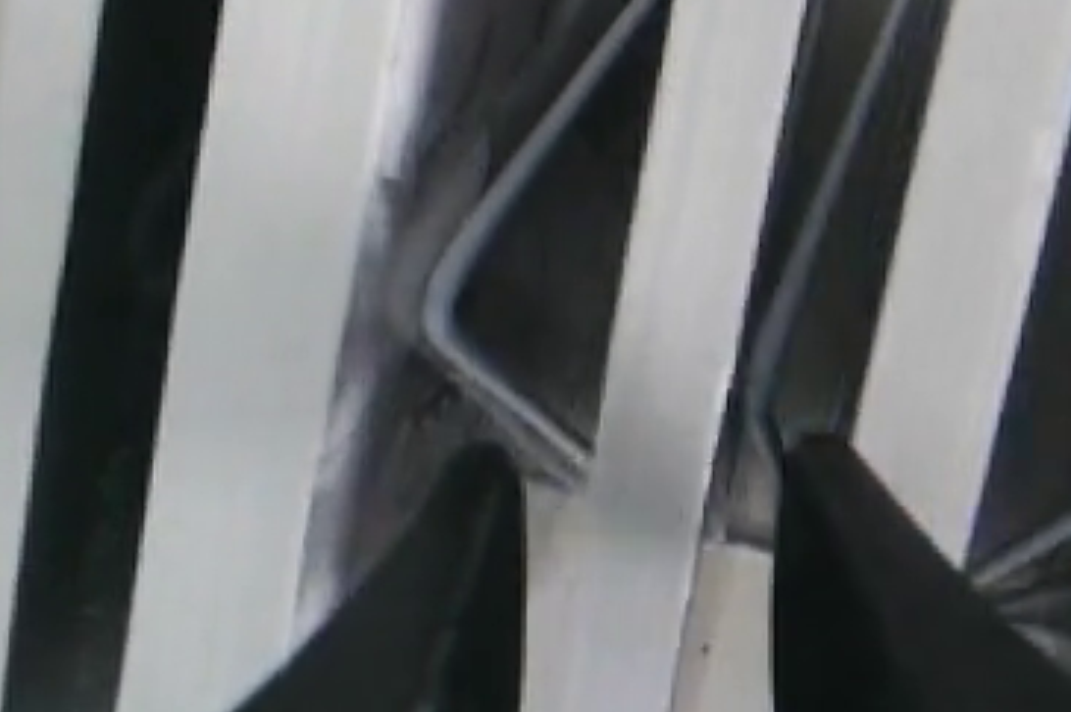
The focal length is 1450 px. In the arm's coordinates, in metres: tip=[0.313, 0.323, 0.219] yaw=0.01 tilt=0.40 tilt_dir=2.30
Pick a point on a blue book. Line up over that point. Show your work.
Blue book: pixel (1025, 107)
Spot straight below the gripper: (673, 513)
Offset right in the picture ≈ 0.029 m
Offset up in the picture ≈ 0.037 m
Picture right, in the arm's axes = (cos(yaw), sin(yaw)) = (cos(0.01), sin(0.01)) = (1.000, 0.010)
Picture up, in the arm's axes = (-sin(yaw), cos(yaw)) = (-0.010, 1.000)
Move = offset right × picture right + offset up × picture up = 0.029 × (1.000, 0.010) + 0.037 × (-0.010, 1.000) = (0.029, 0.037) m
Target = tip + move = (0.313, 0.323) + (0.029, 0.037) = (0.342, 0.360) m
Distance to move = √(0.029² + 0.037²) = 0.047 m
Lined up before moving (within 0.02 m)? 0.047 ≥ 0.02, so no
